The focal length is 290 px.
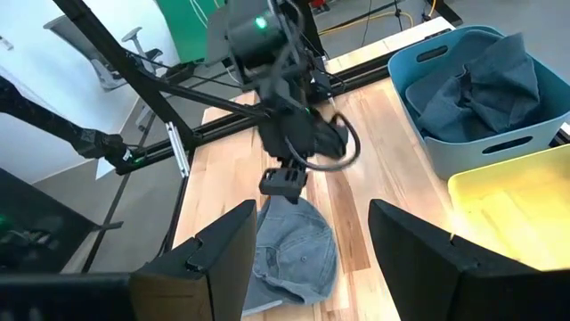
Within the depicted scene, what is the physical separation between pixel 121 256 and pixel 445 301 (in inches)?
91.07

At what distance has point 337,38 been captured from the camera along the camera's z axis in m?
2.88

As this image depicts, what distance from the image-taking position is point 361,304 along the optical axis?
420mm

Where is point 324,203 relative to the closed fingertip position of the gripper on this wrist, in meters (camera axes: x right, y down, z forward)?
(0.054, 0.063, 0.449)

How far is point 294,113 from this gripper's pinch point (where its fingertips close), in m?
0.23

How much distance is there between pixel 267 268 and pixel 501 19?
2.64 m

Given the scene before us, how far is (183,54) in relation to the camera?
364.4cm

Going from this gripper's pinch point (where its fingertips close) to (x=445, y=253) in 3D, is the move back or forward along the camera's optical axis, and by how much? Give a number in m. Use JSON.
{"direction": "back", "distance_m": 0.044}

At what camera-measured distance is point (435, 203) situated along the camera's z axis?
474 millimetres

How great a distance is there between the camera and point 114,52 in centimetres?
64.3

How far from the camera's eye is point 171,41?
3.64 metres

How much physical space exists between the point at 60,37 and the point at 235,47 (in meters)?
3.30

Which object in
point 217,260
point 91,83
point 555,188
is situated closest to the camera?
point 217,260

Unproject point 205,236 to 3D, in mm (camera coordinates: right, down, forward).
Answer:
(-22, 19, 74)

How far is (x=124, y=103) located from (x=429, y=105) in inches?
146.62

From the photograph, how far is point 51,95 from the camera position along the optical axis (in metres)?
2.70

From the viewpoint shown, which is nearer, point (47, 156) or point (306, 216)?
point (306, 216)

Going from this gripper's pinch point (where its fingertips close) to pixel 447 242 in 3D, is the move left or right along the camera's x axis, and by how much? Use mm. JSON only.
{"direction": "right", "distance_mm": 28}

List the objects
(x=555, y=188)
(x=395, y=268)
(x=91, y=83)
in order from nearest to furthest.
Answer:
(x=395, y=268) < (x=555, y=188) < (x=91, y=83)

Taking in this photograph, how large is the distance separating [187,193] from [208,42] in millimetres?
809

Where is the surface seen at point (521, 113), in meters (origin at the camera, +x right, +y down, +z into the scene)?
(0.333, -0.069, 0.415)

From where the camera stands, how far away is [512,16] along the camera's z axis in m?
2.13

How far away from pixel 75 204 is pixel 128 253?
1127mm

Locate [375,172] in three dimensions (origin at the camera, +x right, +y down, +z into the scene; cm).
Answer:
(16.4, 2.2, 56.2)

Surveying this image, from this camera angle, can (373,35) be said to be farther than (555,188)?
Yes

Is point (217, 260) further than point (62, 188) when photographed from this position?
No

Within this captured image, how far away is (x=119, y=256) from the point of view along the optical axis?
196.0 cm
